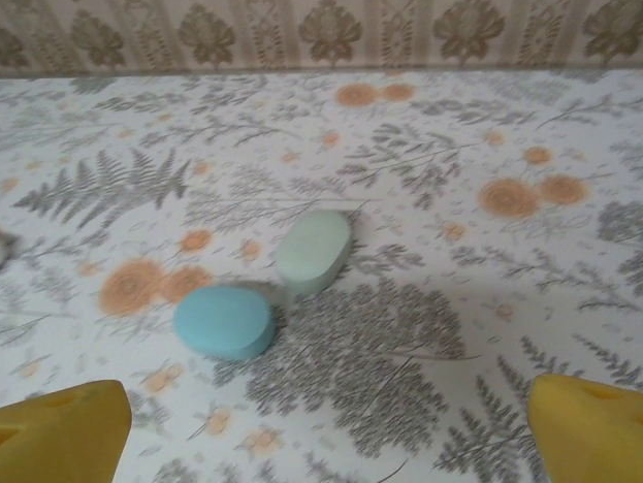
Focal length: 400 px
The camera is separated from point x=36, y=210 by 34.7 centimetres.
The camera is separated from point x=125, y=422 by 9.3 centimetres.
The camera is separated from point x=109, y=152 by 38.5 centimetres.
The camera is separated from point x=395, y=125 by 36.2 centimetres.
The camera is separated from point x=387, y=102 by 38.3 centimetres.
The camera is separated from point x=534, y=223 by 28.2 centimetres.
